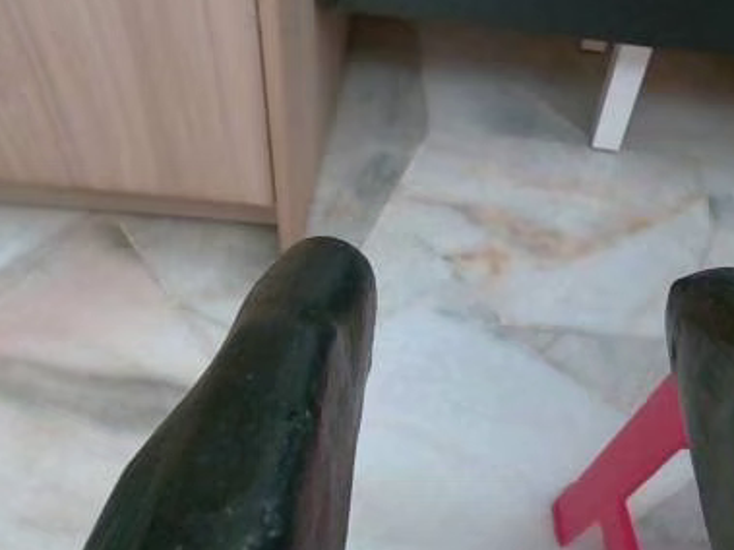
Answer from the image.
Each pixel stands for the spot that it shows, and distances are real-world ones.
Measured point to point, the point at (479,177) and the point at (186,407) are 91.9 cm apart.
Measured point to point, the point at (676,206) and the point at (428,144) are 32.5 cm apart.
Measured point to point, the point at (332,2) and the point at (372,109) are 26.0 cm apart.
